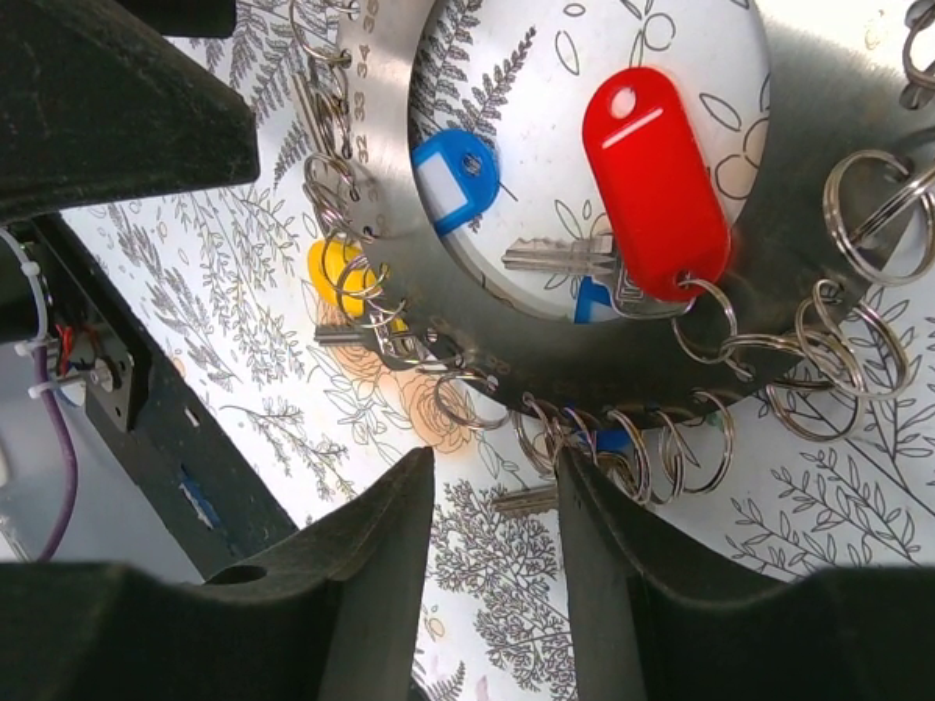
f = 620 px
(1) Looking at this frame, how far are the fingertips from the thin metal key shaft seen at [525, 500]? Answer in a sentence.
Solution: Right now, the thin metal key shaft seen at [525, 500] is 3.7 centimetres from the gripper tips.
